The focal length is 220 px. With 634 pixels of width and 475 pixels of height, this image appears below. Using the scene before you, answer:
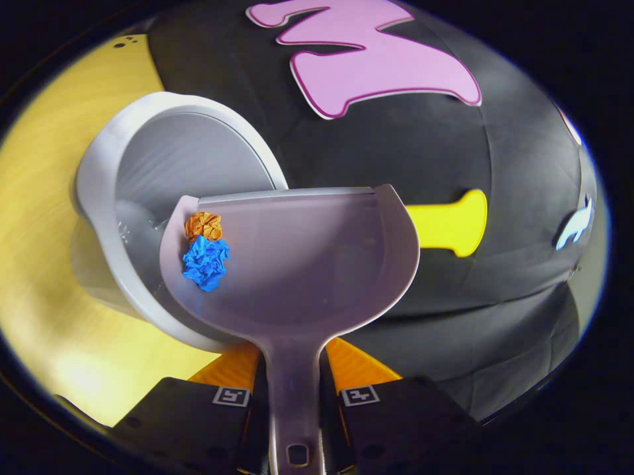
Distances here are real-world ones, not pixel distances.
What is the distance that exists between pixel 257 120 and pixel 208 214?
275mm

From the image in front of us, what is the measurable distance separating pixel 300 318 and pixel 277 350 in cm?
4.1

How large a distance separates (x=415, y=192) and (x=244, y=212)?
0.985 ft

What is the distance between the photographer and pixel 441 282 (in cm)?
44.8

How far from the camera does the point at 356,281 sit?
154 millimetres

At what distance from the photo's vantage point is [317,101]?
0.285 meters

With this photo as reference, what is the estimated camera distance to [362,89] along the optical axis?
25.0cm

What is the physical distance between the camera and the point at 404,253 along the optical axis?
0.146m

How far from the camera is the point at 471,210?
31.2cm

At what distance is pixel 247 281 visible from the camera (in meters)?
0.149

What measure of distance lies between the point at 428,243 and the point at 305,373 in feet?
1.255

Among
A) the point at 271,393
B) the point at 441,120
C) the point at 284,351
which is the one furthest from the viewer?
the point at 441,120

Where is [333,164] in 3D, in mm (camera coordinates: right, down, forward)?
(32, -149, 363)

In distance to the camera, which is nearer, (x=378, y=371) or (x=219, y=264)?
(x=378, y=371)

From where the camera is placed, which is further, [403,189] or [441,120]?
[403,189]

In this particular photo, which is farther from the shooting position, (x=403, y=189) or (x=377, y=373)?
(x=403, y=189)

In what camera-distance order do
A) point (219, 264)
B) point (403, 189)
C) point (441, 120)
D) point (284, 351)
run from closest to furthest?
point (284, 351) < point (219, 264) < point (441, 120) < point (403, 189)

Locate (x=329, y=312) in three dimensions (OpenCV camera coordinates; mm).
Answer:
(10, 60, 142)

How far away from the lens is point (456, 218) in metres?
0.333

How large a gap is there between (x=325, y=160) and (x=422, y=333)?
58.1cm

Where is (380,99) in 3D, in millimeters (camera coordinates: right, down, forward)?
(108, -243, 255)

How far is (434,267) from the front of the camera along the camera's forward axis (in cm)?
42.5

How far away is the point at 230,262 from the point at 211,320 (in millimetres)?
61
